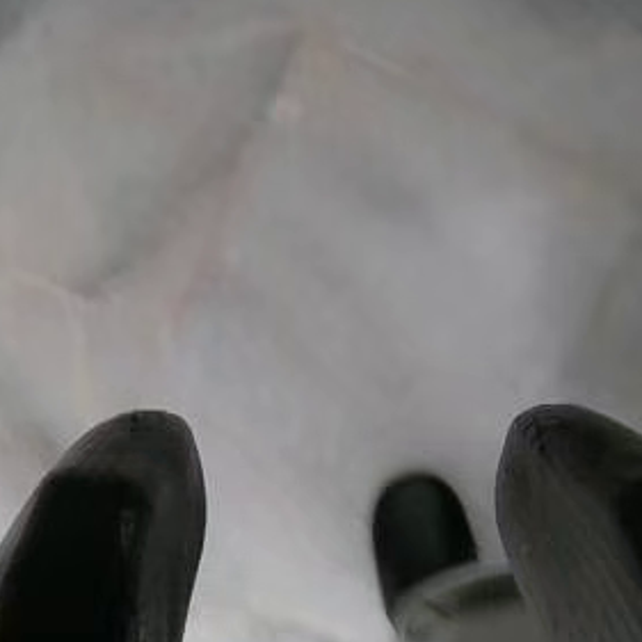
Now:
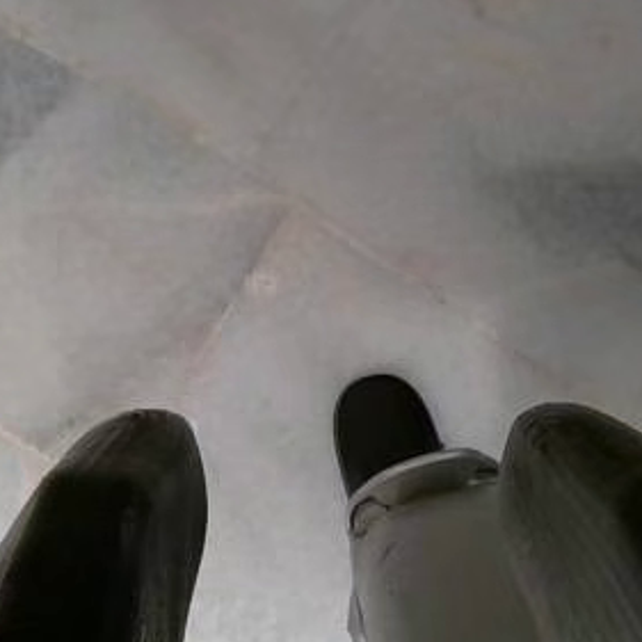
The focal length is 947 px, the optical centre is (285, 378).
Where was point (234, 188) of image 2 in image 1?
[246, 19]
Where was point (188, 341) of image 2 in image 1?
[219, 174]
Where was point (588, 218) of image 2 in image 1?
out of view
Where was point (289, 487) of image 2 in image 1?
[334, 304]
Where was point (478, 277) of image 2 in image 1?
[498, 72]
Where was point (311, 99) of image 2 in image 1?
out of view
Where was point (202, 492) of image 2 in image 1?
on the gripper
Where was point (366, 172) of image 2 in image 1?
out of view
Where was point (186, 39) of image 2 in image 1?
out of view
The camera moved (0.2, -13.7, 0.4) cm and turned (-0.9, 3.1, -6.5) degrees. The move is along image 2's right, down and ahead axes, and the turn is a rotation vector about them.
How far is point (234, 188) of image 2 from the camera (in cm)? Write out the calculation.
Match in image 1: (246, 19)
Lens distortion: small
Without the rotation = (246, 19) rotated by (0.9, -3.1, 6.5) degrees = (236, -4)
Disparity in y = -4 - 188 = -192 px
Pixels from centre = -4 - 378 = -382 px
Depth = (focal length * move down - pixels from centre * move ahead) / disparity = (947 * (-13.7) - (-382) * 0.4) / (-192) = (-12973.9 - (-152.8)) / (-192) = -12821.1 / (-192) = 66.8 cm
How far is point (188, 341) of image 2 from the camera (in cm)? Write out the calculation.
Match in image 1: (219, 174)
Lens distortion: small
Without the rotation = (219, 174) rotated by (0.9, -3.1, 6.5) degrees = (192, 148)
Disparity in y = 148 - 341 = -193 px
Pixels from centre = 148 - 378 = -230 px
Depth = (focal length * move down - pixels from centre * move ahead) / disparity = (947 * (-13.7) - (-230) * 0.4) / (-193) = (-12973.9 - (-92)) / (-193) = -12881.9 / (-193) = 66.7 cm
